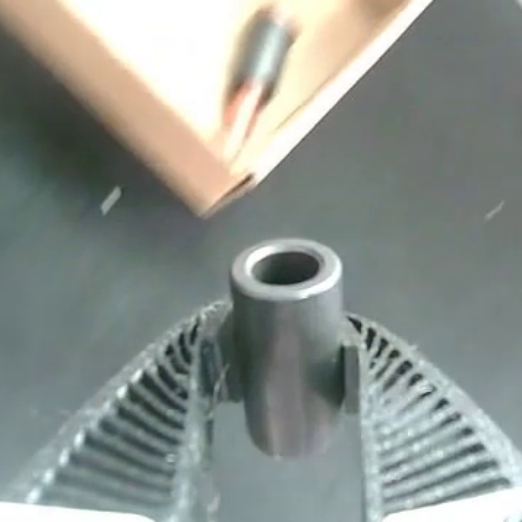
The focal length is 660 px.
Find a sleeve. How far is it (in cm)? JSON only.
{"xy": [285, 318], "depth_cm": 10.8}
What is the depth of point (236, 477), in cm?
22.1
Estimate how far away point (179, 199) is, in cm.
24.7
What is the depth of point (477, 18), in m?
0.392
